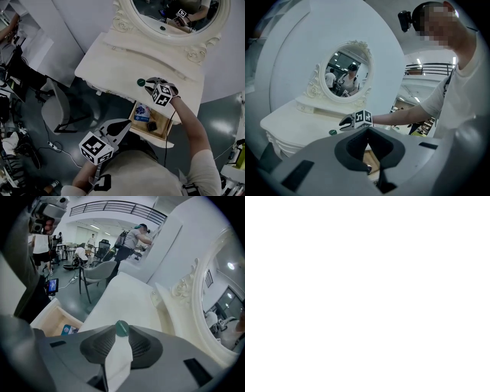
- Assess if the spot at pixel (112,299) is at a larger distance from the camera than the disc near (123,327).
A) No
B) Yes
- B)
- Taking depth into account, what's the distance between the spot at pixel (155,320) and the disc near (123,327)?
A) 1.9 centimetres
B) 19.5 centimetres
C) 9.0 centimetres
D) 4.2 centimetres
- B)
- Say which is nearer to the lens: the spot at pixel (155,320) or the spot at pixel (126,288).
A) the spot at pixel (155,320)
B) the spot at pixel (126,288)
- A)
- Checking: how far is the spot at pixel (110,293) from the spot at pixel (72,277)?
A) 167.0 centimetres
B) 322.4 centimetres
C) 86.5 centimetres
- A)
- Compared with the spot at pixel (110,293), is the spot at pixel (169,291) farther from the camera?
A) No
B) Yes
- B)
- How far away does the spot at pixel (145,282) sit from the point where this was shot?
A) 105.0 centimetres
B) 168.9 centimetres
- A)
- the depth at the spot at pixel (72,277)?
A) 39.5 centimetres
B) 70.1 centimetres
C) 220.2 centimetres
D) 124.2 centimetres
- D)
